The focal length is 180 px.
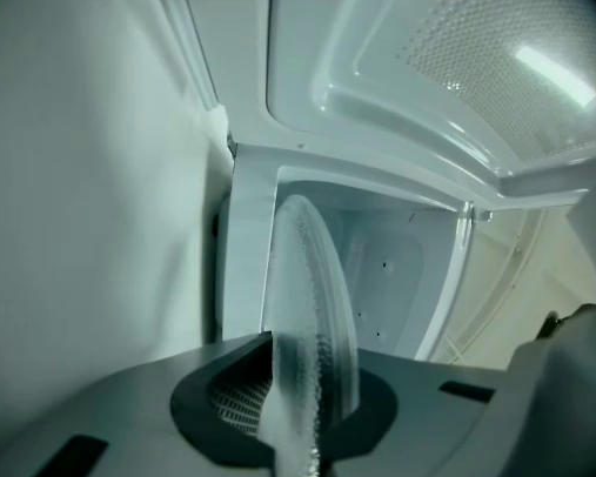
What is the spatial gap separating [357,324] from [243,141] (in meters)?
0.338

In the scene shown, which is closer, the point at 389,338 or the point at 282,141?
the point at 282,141

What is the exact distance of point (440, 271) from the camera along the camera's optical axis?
15.4 cm

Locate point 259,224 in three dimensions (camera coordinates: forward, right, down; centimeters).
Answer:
(10.7, -2.4, -0.8)

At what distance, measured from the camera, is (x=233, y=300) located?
108 millimetres

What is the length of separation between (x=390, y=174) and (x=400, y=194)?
28 mm

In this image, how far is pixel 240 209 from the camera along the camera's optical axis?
4.05 inches

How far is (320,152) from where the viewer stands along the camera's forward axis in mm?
96

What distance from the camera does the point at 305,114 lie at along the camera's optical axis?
0.063 m

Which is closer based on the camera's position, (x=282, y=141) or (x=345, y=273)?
(x=282, y=141)

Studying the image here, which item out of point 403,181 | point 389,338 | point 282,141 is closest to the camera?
point 282,141

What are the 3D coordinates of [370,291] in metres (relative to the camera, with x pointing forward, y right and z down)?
(0.295, 0.128, 0.092)

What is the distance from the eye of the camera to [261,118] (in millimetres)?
68

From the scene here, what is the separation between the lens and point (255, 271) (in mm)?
109

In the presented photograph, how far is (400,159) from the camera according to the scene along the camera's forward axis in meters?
0.089

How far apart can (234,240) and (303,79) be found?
0.088 metres

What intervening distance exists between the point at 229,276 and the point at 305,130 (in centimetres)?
9.3

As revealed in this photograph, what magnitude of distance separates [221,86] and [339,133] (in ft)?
0.173

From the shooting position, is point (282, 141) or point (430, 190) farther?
point (430, 190)

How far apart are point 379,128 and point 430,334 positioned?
0.202 meters

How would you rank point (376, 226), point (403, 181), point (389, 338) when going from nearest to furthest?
point (403, 181)
point (389, 338)
point (376, 226)

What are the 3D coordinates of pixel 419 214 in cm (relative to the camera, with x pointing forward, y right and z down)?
(19.2, 14.4, -2.9)

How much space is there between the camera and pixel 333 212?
0.357 meters
